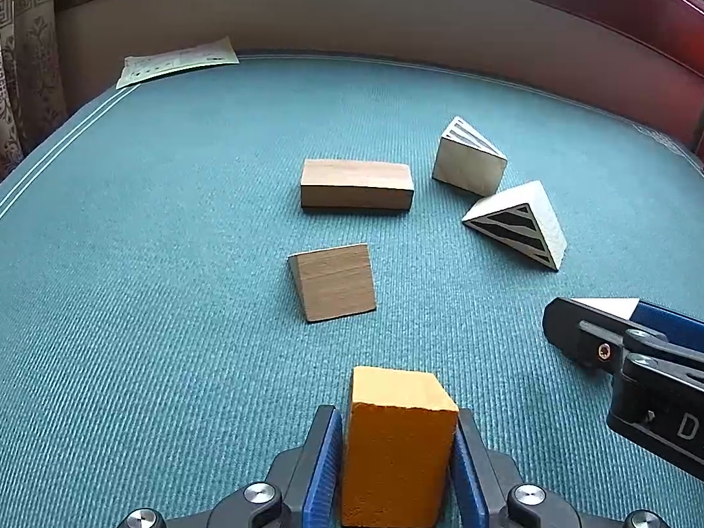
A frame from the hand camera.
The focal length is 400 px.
Operator: A shout from the camera bounces off each object. Which of the brown rectangular block at (356, 185) or the orange block at (398, 446) sends its echo back quicker?
Robot: The orange block
Operator: Using a heat-style depth colormap where near is light and far is dark, would the brown wedge or the orange block at (398, 446) be the darker patch? Answer the orange block at (398, 446) or the brown wedge.
Robot: The brown wedge
Operator: Cropping slivers off the image's lower edge, which object is lost sooner, the brown wedge or the brown rectangular block at (356, 185)?
Robot: The brown wedge
